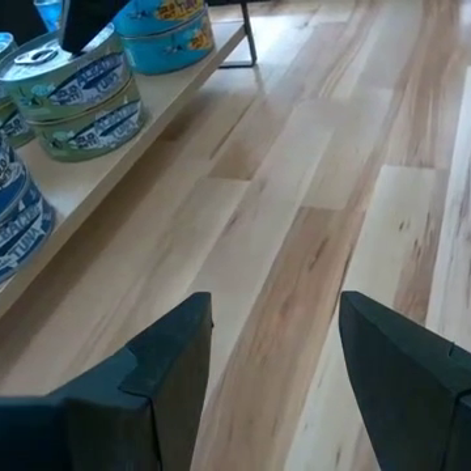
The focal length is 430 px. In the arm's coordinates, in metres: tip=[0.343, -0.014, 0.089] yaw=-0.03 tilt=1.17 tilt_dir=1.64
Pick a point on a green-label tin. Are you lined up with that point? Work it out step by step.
Green-label tin: pixel (80, 138)
Where the gripper would land if lowered straight down: (317, 453)
Error right in the picture ≈ -0.129 m
Error up in the picture ≈ 0.186 m
Picture right, in the arm's axes = (cos(yaw), sin(yaw)) = (cos(-0.03), sin(-0.03)) = (1.000, -0.030)
Picture up, in the arm's axes = (-sin(yaw), cos(yaw)) = (0.030, 1.000)
Move = error right · picture right + error up · picture up = -0.129 · (1.000, -0.030) + 0.186 · (0.030, 1.000) = (-0.123, 0.190) m
Goal = tip + move = (0.343, -0.014) + (-0.123, 0.190) = (0.220, 0.176) m
Length of the move = √((-0.123)² + 0.190²) = 0.226 m
Lined up (within 0.02 m)? 0.226 ≥ 0.02, so no
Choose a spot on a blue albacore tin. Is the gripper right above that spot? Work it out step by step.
Blue albacore tin: pixel (162, 52)
Where the gripper would land if lowered straight down: (317, 453)
Error right in the picture ≈ -0.086 m
Error up in the picture ≈ 0.303 m
Picture right, in the arm's axes = (cos(yaw), sin(yaw)) = (cos(-0.03), sin(-0.03)) = (1.000, -0.030)
Picture up, in the arm's axes = (-sin(yaw), cos(yaw)) = (0.030, 1.000)
Move = error right · picture right + error up · picture up = -0.086 · (1.000, -0.030) + 0.303 · (0.030, 1.000) = (-0.077, 0.306) m
Goal = tip + move = (0.343, -0.014) + (-0.077, 0.306) = (0.266, 0.292) m
Length of the move = √((-0.077)² + 0.306²) = 0.316 m
Lined up (within 0.02 m)? 0.316 ≥ 0.02, so no
